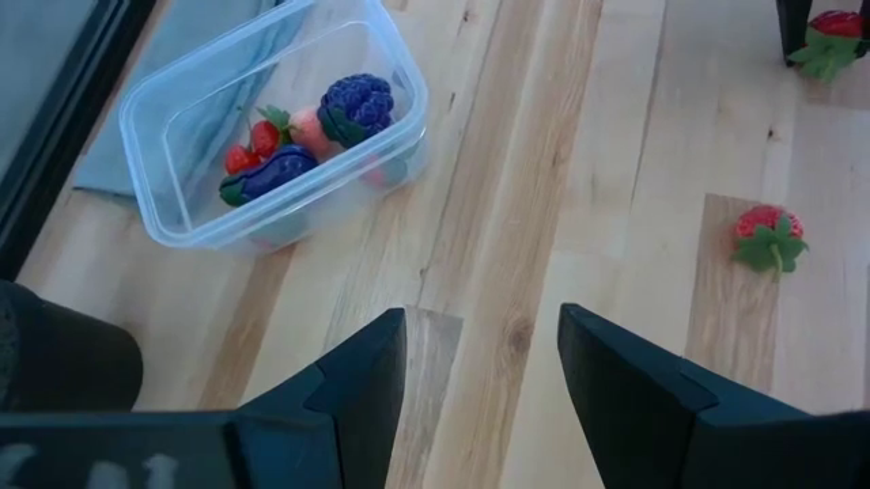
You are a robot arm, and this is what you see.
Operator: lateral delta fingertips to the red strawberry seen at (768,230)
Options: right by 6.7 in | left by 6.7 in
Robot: right by 6.7 in
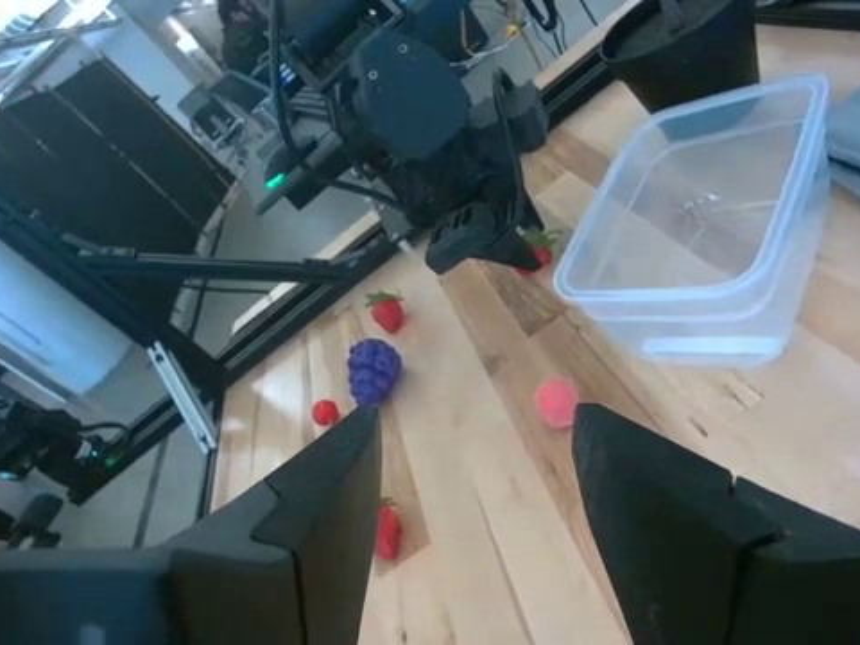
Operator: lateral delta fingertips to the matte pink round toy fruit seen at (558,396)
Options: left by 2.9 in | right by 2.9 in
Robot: right by 2.9 in
